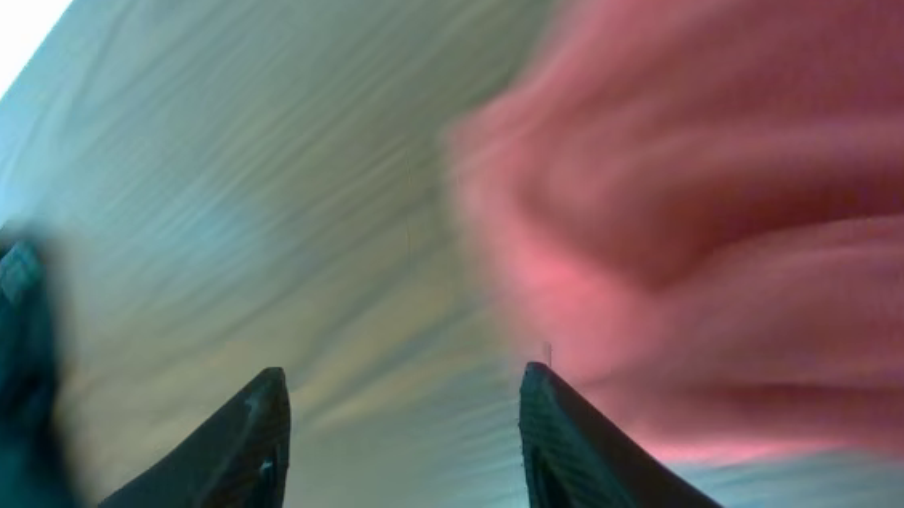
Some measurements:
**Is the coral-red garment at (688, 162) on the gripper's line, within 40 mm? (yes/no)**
no

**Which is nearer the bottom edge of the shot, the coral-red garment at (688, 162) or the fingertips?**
the fingertips

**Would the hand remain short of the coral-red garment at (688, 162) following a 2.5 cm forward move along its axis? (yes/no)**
yes

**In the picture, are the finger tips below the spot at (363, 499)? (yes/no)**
no

